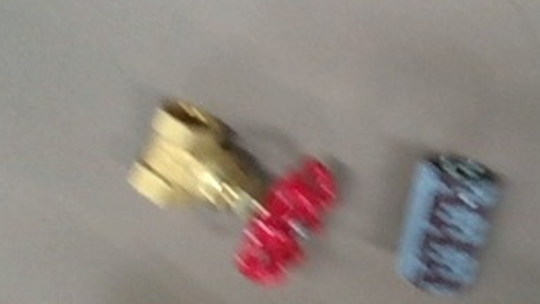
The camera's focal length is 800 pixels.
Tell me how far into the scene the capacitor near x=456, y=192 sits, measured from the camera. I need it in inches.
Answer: About 11.4 inches.
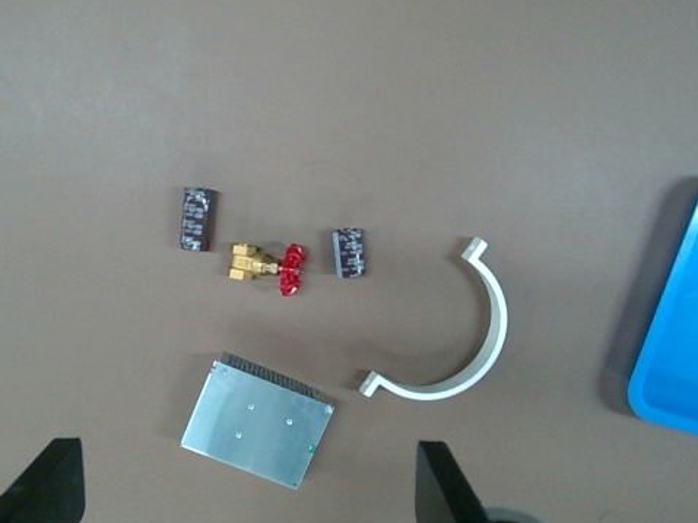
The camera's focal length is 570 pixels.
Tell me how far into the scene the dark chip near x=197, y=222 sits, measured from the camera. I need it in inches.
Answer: About 21.7 inches.
